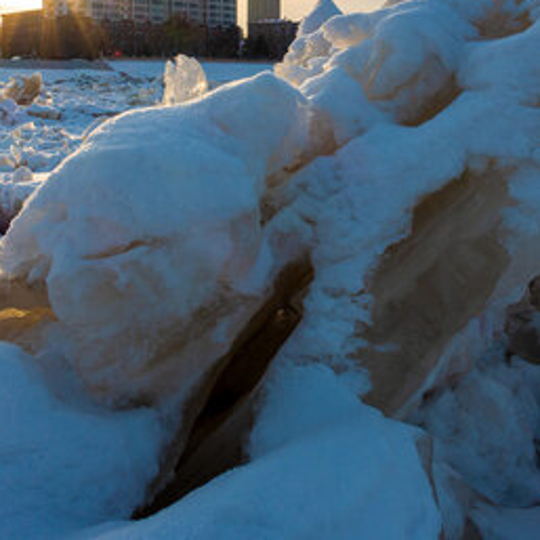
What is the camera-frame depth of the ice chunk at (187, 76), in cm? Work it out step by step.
Opposite edges: (180, 54), (180, 103)
True span parallel to the image plane ≈ 16.2 cm
Apparent span = 103 − 54 = 49 px
Focal length ≈ 750 px
Depth = focal length × true span / apparent span = 750 × 16.2 / 49 = 248.0 cm
